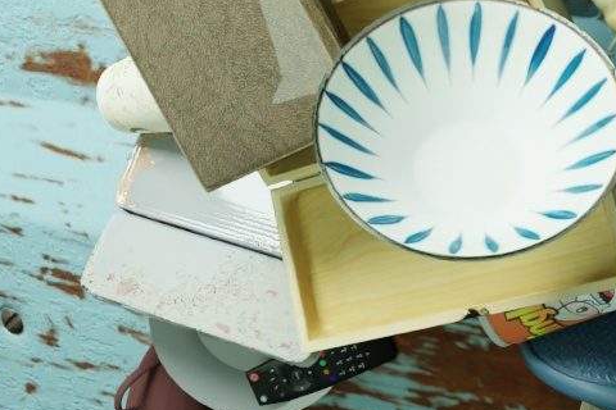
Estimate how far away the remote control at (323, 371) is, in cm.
97.2
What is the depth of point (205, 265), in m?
0.91
